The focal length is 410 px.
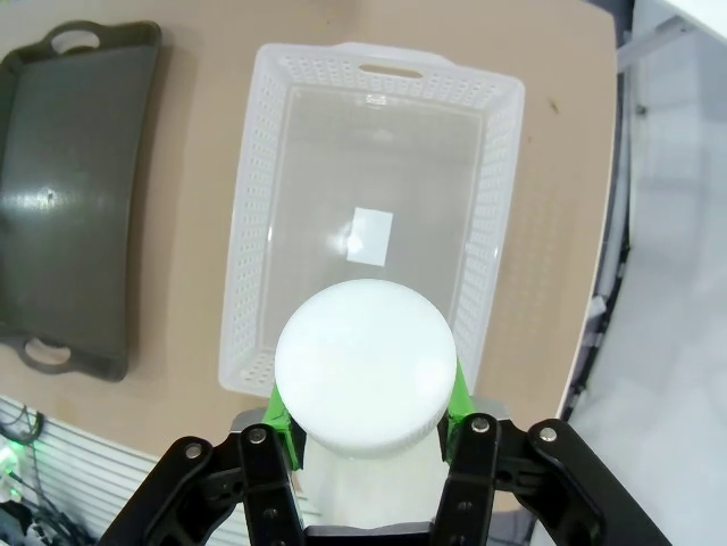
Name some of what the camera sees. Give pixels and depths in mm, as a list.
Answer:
- small white square sticker (370, 233): 382 mm
- flask (366, 362): 111 mm
- basket (260, 204): 351 mm

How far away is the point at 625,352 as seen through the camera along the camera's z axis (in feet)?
3.613

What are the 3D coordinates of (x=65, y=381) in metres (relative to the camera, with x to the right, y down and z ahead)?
(-0.386, 0.127, 0.423)

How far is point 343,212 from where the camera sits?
38.0 centimetres

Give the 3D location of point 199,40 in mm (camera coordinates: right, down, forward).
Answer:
(-171, -250, 352)

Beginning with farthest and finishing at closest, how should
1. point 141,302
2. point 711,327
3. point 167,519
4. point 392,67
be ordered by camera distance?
1. point 711,327
2. point 141,302
3. point 392,67
4. point 167,519

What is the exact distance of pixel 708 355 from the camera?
0.756 m

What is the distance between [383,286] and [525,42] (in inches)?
14.25

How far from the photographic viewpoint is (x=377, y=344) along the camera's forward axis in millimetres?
114

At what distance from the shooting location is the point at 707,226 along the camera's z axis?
2.663 ft

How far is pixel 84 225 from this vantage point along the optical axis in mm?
384

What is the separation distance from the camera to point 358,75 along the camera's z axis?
1.056ft

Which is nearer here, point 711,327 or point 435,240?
point 435,240

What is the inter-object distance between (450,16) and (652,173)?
3.583 ft

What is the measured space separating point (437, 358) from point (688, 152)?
1256 mm

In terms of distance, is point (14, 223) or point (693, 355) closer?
point (14, 223)

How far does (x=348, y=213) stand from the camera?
0.380 meters

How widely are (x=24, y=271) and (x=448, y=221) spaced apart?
20.10 inches
